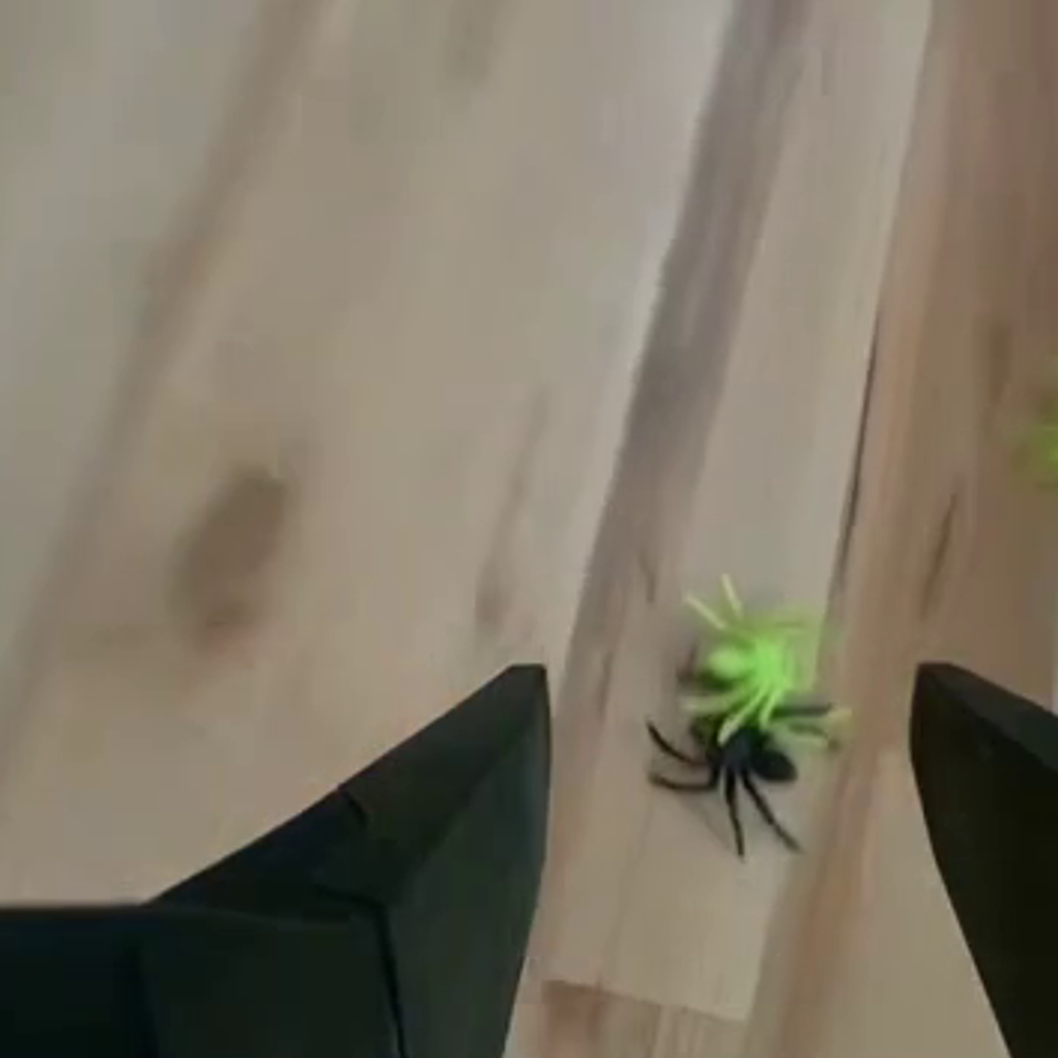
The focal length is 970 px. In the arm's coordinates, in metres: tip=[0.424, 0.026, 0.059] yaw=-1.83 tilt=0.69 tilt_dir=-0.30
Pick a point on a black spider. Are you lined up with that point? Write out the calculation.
Black spider: at (724, 760)
Where the gripper would land if lowered vertically: (702, 762)
Error right in the picture ≈ 0.004 m
Error up in the picture ≈ 0.000 m
Picture right, in the arm's axes = (cos(yaw), sin(yaw)) = (cos(-1.83), sin(-1.83)) = (-0.256, -0.967)
Picture up, in the arm's axes = (-sin(yaw), cos(yaw)) = (0.967, -0.256)
Move = error right × picture right + error up × picture up = 0.004 × (-0.256, -0.967) + 0.000 × (0.967, -0.256) = (-0.001, -0.004) m
Goal = tip + move = (0.424, 0.026) + (-0.001, -0.004) = (0.423, 0.022) m
Length of the move = √((-0.001)² + (-0.004)²) = 0.004 m
Lined up (within 0.02 m)? 0.004 < 0.02, so yes
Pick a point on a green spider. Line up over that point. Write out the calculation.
Green spider: at (748, 670)
Where the gripper would land if lowered vertically: (702, 762)
Error right in the picture ≈ 0.009 m
Error up in the picture ≈ 0.016 m
Picture right, in the arm's axes = (cos(yaw), sin(yaw)) = (cos(-1.83), sin(-1.83)) = (-0.256, -0.967)
Picture up, in the arm's axes = (-sin(yaw), cos(yaw)) = (0.967, -0.256)
Move = error right × picture right + error up × picture up = 0.009 × (-0.256, -0.967) + 0.016 × (0.967, -0.256) = (0.013, -0.013) m
Goal = tip + move = (0.424, 0.026) + (0.013, -0.013) = (0.437, 0.013) m
Length of the move = √(0.013² + (-0.013)²) = 0.018 m
Already lined up (within 0.02 m)? 0.018 < 0.02, so yes
